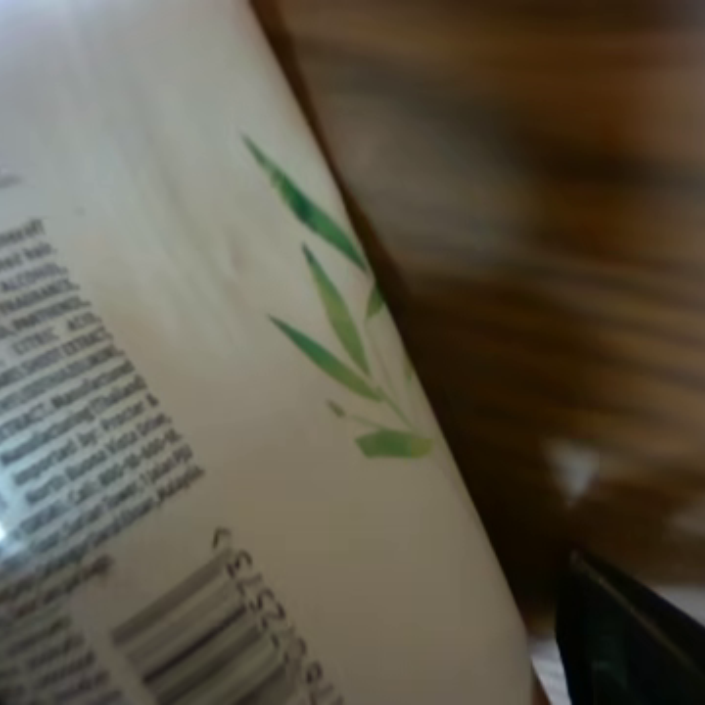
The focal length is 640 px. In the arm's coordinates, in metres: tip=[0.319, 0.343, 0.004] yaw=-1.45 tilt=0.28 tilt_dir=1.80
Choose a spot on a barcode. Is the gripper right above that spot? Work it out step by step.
Barcode: at (202, 649)
Going straight down, the gripper lands at: (362, 530)
Error right in the picture ≈ -0.003 m
Error up in the picture ≈ 0.024 m (measured in the arm's xy plane; from this camera angle, the point appears below the landing spot)
Picture right, in the arm's axes = (cos(yaw), sin(yaw)) = (cos(-1.45), sin(-1.45)) = (0.121, -0.993)
Picture up, in the arm's axes = (-sin(yaw), cos(yaw)) = (0.993, 0.121)
Move = error right × picture right + error up × picture up = -0.003 × (0.121, -0.993) + 0.024 × (0.993, 0.121) = (0.023, 0.006) m
Target = tip + move = (0.319, 0.343) + (0.023, 0.006) = (0.342, 0.349) m
Distance to move = √(0.023² + 0.006²) = 0.024 m
Lined up (within 0.02 m)? 0.024 ≥ 0.02, so no
